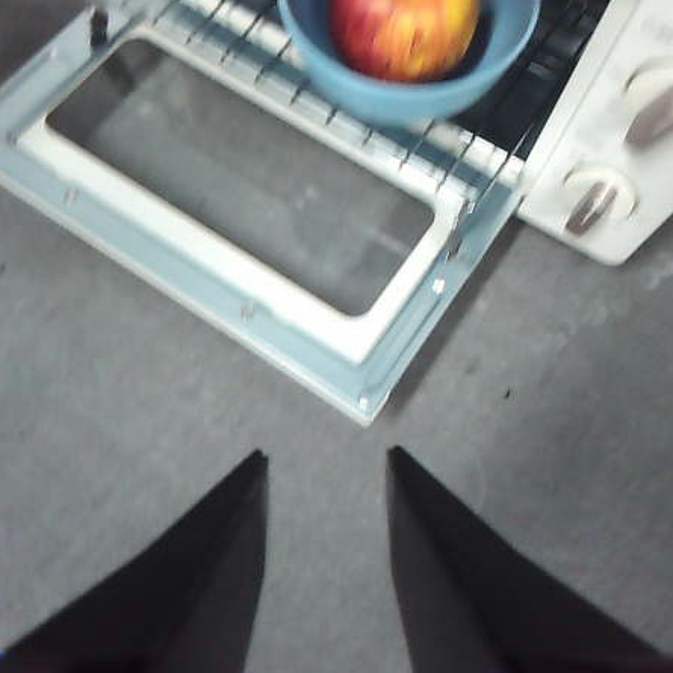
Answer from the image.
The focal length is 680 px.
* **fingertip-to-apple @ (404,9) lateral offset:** right 3.5 centimeters
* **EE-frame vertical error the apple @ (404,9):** up 8.6 centimeters
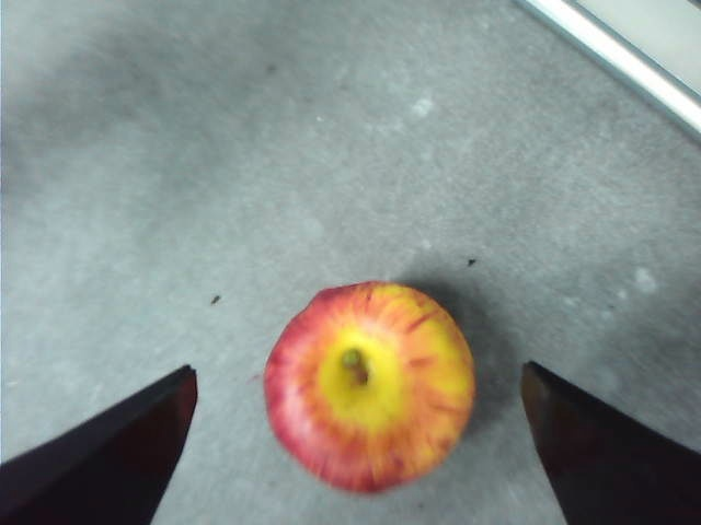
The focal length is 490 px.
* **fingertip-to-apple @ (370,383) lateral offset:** right 0.3 centimeters
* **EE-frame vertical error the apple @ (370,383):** down 1.9 centimeters
